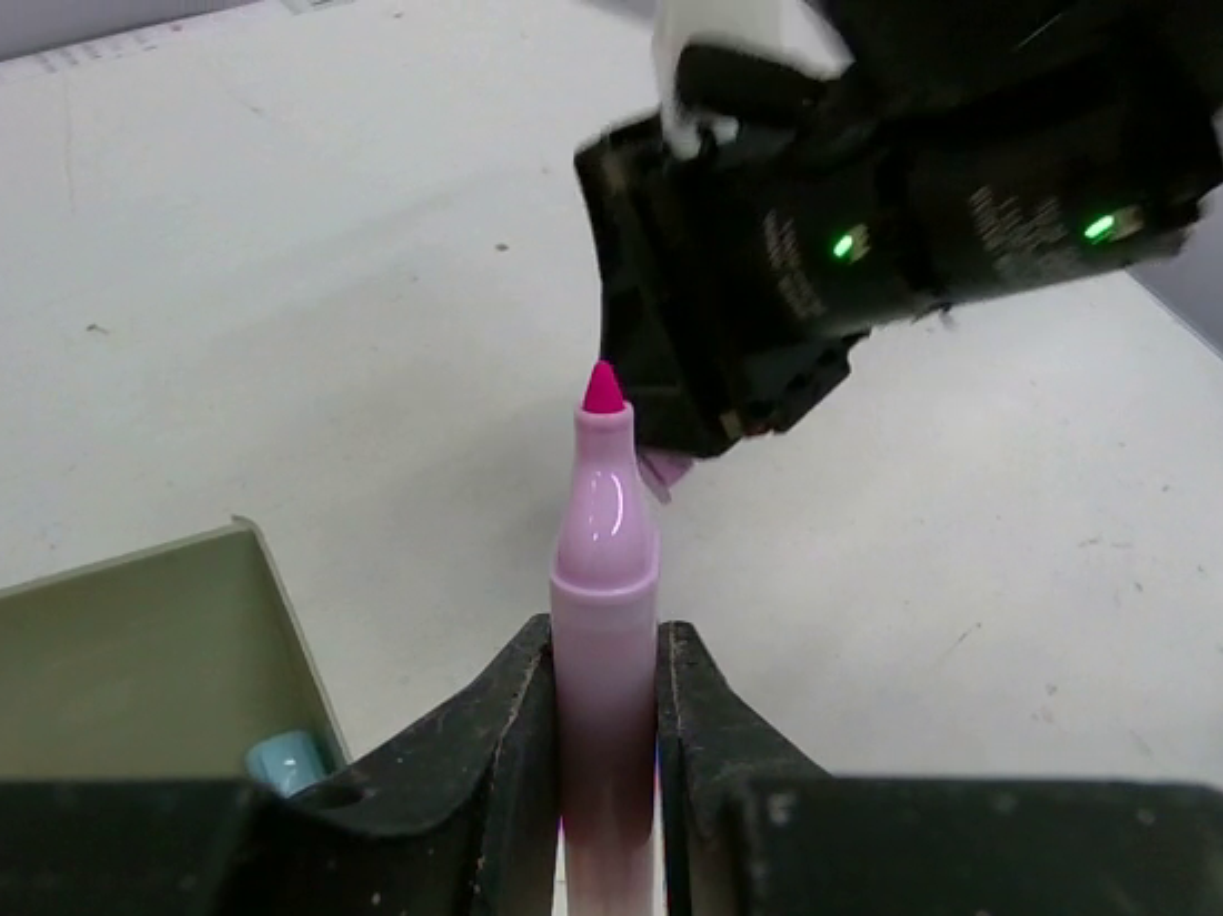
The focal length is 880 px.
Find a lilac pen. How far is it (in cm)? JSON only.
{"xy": [605, 561], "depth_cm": 10.8}
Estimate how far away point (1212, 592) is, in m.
0.503
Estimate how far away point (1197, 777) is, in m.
0.440
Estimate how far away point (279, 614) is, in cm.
29.3
